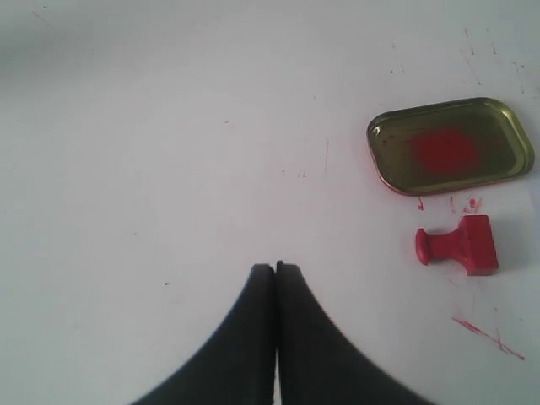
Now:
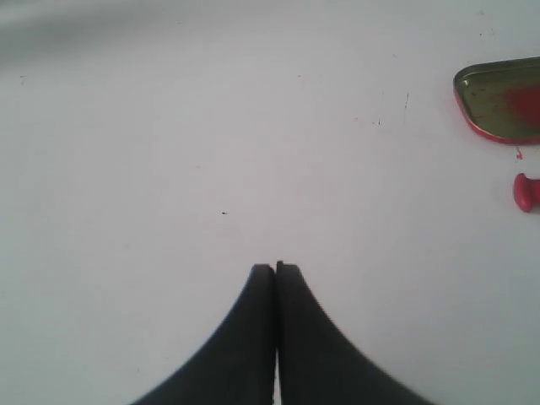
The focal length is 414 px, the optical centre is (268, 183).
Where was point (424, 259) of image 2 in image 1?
[343, 318]
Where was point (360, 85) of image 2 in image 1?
[285, 132]
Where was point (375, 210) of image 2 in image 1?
[302, 271]
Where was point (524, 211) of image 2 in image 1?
[424, 264]
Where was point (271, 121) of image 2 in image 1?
[203, 177]
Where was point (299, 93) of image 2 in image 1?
[229, 142]
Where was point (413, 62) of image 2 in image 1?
[332, 105]
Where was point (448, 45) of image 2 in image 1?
[363, 85]
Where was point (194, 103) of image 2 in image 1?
[124, 158]
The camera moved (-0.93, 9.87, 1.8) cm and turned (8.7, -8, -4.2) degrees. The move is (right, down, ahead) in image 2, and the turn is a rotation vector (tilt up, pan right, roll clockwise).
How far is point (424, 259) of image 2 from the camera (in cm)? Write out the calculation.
Match in image 1: (343, 318)
Lens distortion: small
With the camera's turn undone = (343, 318) rotated by (-8.7, 8, 4.2) degrees = (398, 406)
Parallax in y = 406 - 259 = 147 px
Pixels from centre = 406 - 183 = 223 px
Depth = (focal length × move down - pixels from centre × move ahead) / parallax = (414 × 9.87 - 223 × 1.8) / 147 = (4086.18 - 401.4) / 147 = 3684.78 / 147 = 25.1 cm
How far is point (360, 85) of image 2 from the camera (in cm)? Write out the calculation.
Match in image 1: (285, 132)
Lens distortion: small
With the camera's turn undone = (285, 132) rotated by (-8.7, 8, 4.2) degrees = (345, 198)
Parallax in y = 198 - 85 = 113 px
Pixels from centre = 198 - 183 = 15 px
Depth = (focal length × move down - pixels from centre × move ahead) / parallax = (414 × 9.87 - 15 × 1.8) / 113 = (4086.18 - 27) / 113 = 4059.18 / 113 = 35.9 cm
